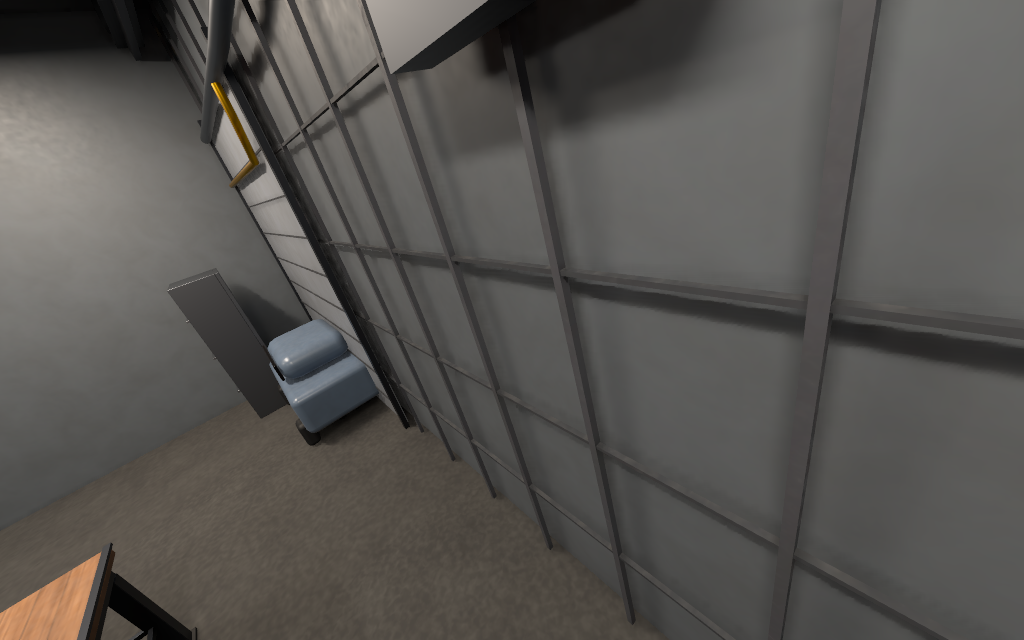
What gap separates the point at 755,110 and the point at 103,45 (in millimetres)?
6270

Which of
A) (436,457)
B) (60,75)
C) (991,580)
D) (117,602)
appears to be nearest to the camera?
(991,580)

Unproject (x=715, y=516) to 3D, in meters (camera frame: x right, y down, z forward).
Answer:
(0.638, 0.616, 1.152)

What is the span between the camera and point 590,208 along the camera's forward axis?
0.94 m

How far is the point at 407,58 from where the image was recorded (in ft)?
2.90

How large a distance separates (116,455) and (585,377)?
6296mm

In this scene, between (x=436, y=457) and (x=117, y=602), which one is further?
(x=436, y=457)

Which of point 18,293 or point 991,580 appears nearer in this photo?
point 991,580

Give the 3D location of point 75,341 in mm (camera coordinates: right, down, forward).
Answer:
(-4927, 243, 4146)

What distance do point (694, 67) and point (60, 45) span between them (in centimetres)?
619.7

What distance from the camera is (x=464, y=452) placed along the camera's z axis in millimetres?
3096

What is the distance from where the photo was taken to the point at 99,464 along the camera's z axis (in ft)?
14.64

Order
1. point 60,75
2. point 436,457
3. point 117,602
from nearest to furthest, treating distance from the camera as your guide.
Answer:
1. point 117,602
2. point 436,457
3. point 60,75

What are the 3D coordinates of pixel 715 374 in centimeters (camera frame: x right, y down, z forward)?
(50.1, 13.4, 90.5)

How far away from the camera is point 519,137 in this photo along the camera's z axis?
1.01m

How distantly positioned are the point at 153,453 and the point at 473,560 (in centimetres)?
485.7

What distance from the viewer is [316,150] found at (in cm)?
225.7

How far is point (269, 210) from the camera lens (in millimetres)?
3814

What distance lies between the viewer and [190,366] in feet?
15.88

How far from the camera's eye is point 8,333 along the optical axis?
3.83m

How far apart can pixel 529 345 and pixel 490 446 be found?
1276 millimetres

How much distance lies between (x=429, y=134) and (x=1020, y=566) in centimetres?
173.6

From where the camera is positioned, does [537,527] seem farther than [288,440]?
No
